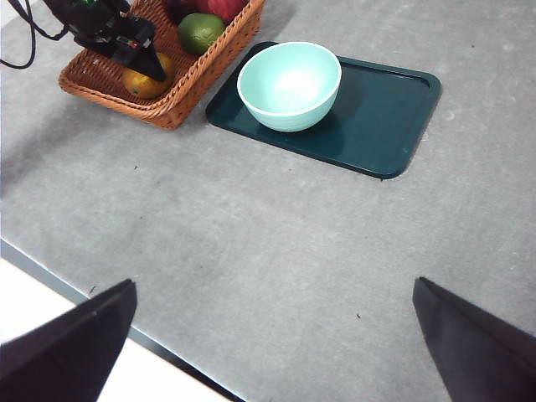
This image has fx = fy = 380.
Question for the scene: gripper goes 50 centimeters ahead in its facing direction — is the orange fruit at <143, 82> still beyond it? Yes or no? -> no
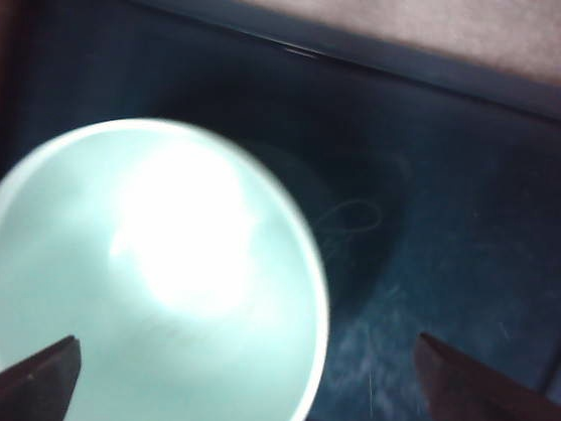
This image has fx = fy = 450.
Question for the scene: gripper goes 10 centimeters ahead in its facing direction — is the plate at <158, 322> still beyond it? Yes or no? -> no
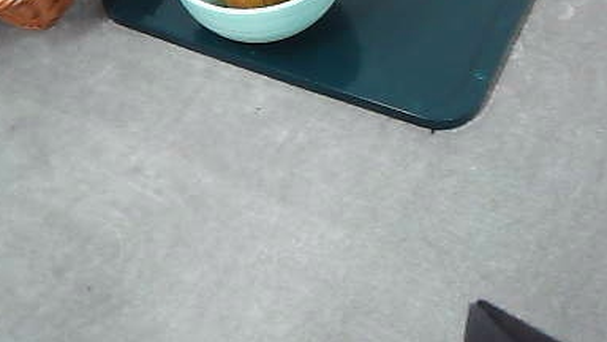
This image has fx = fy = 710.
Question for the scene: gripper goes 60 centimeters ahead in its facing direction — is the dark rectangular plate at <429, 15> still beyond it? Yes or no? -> no
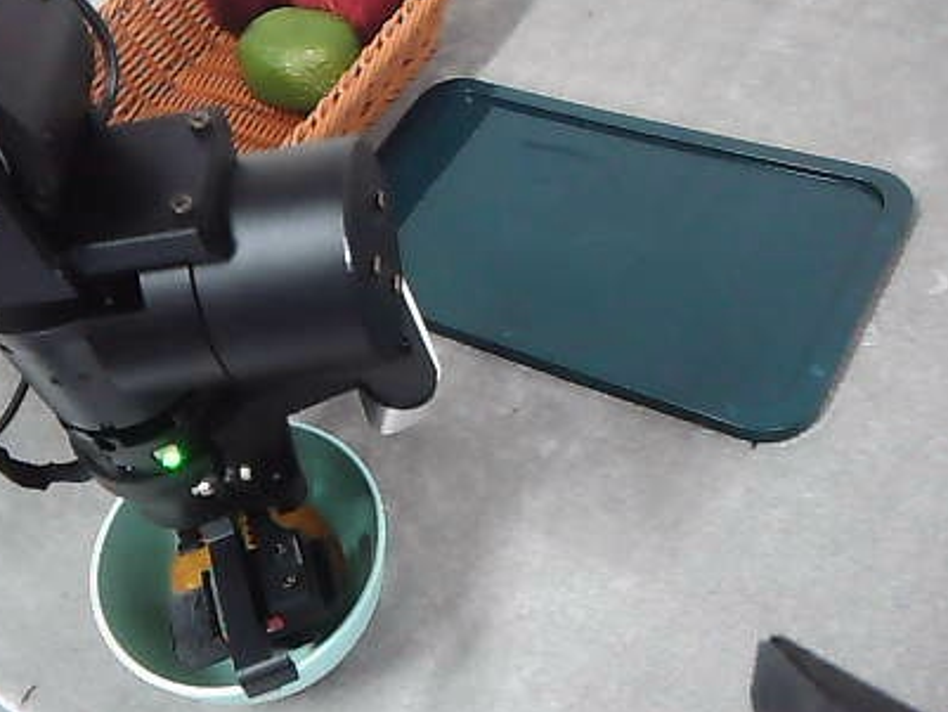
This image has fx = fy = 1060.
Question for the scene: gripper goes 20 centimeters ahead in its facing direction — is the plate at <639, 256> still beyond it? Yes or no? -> yes
